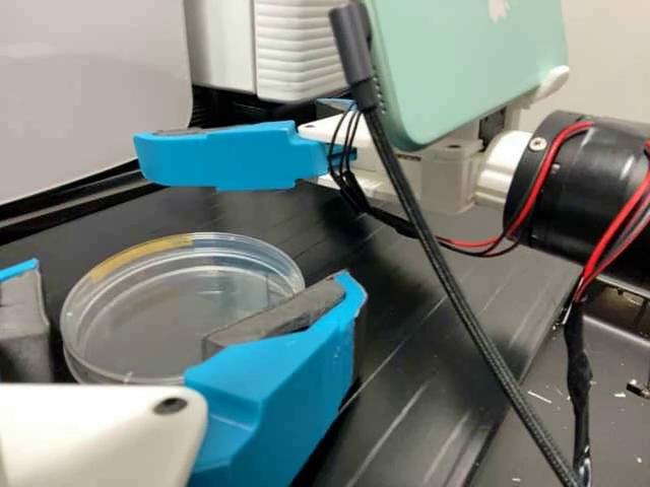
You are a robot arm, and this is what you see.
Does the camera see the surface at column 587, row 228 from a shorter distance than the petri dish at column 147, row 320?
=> Yes
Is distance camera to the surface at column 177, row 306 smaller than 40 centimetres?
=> Yes
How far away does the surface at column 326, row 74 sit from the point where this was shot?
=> 37.0 centimetres
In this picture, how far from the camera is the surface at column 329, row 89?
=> 37.9 centimetres
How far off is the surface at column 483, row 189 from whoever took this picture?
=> 18.5 centimetres
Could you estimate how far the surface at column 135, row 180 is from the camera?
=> 32.4 centimetres
